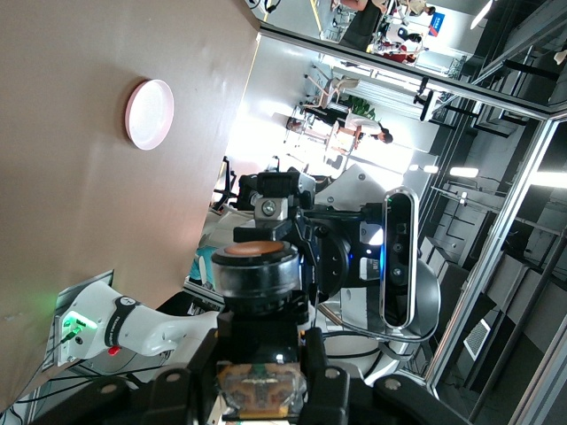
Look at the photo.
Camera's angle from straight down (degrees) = 81 deg
